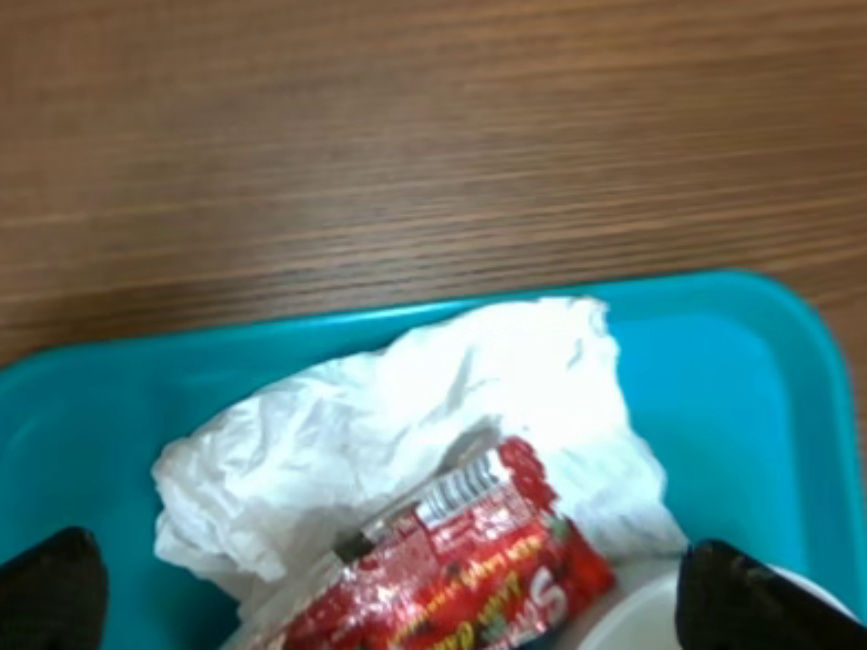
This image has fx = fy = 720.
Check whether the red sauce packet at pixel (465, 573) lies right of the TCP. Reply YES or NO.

YES.

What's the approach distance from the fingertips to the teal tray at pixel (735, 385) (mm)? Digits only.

152

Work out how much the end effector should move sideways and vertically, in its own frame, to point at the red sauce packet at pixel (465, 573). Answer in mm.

right by 21, then down by 91

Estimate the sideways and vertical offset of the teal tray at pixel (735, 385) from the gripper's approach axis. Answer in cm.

right by 12.3, then down by 6.6

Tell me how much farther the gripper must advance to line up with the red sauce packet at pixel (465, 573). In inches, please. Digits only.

3.4

